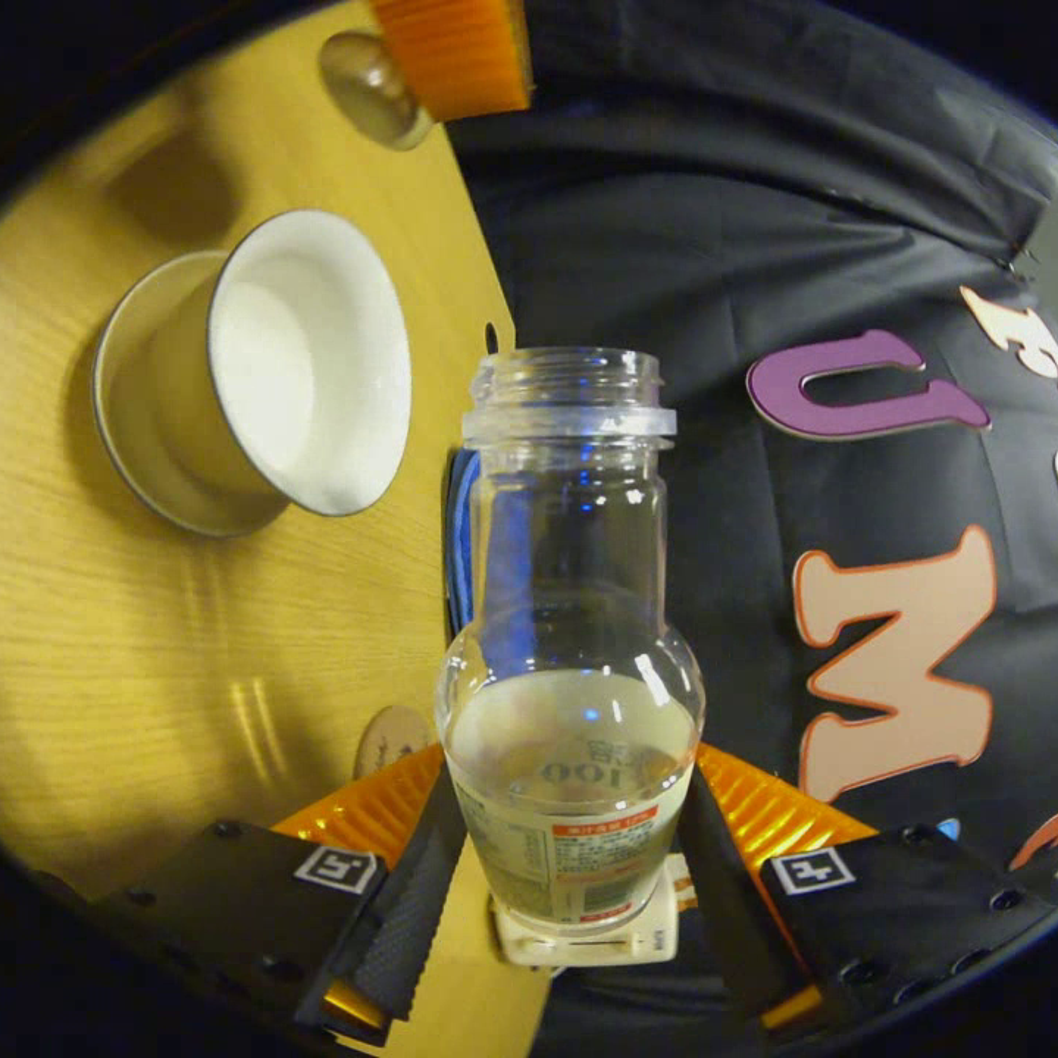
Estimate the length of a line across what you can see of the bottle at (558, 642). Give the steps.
Actual size ≈ 5.2 cm
Edges: (453, 642), (684, 642)
Apparent size = 684 - 453 = 231 px
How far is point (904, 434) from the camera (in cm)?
56.2
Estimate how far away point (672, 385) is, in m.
0.635
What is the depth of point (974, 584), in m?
0.485
